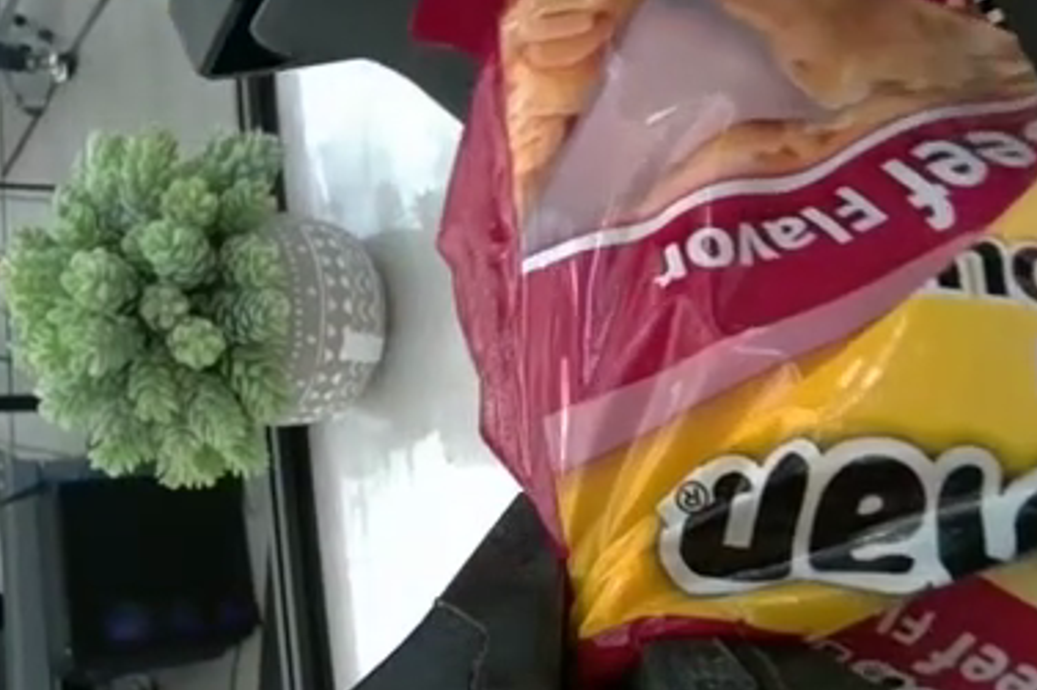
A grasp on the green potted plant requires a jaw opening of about 11.9 cm.
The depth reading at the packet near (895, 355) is 7.5 cm.
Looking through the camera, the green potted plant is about 33.2 cm away.
